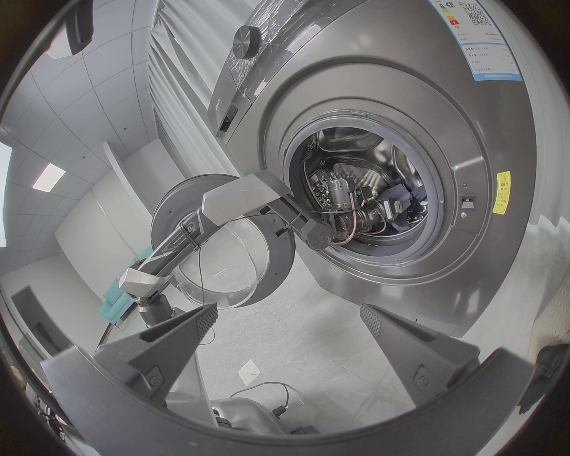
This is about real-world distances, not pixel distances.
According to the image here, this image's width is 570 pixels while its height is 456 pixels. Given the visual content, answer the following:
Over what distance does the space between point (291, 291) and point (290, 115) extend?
2.579 feet

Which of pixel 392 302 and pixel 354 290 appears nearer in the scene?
pixel 392 302

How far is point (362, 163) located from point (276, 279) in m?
0.489

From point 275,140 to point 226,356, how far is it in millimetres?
945

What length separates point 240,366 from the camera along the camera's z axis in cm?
53.9

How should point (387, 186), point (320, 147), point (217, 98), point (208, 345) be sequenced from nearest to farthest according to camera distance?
1. point (217, 98)
2. point (387, 186)
3. point (320, 147)
4. point (208, 345)

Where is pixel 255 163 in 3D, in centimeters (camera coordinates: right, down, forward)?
(-7.7, -16.7, 38.1)

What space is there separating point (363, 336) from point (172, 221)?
70.8cm

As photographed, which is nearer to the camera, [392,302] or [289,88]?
[289,88]

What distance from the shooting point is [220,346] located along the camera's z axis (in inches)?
26.95

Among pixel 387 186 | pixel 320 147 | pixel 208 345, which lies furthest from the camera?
pixel 208 345

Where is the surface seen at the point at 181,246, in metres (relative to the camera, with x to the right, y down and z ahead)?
(-0.210, 0.038, 0.274)

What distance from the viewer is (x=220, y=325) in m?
0.825

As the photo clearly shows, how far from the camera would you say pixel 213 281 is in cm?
46.7

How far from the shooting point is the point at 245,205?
0.263 metres

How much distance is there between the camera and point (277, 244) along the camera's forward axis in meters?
0.443

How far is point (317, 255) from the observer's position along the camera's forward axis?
0.488 meters

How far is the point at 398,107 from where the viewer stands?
120mm

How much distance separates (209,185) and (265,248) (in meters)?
0.229

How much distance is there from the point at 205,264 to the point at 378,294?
0.525m

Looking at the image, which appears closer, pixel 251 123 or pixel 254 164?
pixel 251 123

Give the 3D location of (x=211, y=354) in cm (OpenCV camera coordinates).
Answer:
(-41.6, 71.6, 66.1)

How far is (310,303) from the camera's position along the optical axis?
0.675m
